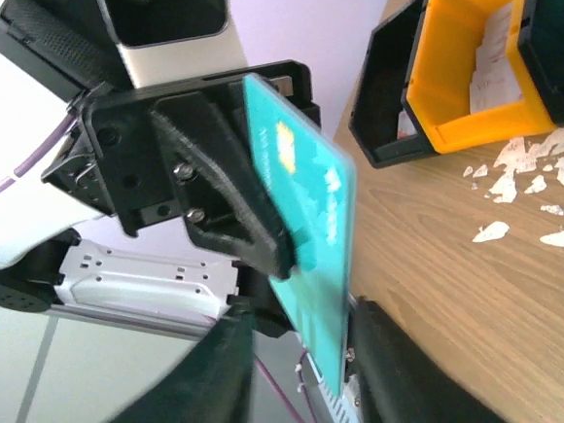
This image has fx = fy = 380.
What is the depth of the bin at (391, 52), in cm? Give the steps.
Actual size: about 18.3 cm
Opposite edges: (389, 19), (393, 164)
Apparent size = sqrt((393 - 389)^2 + (164 - 19)^2) = 145 px
Depth = focal length * actual size / apparent size = 380 * 18.3 / 145 = 48.0 cm
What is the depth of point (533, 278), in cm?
28.2
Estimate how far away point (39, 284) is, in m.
0.405
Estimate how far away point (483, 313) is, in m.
0.312
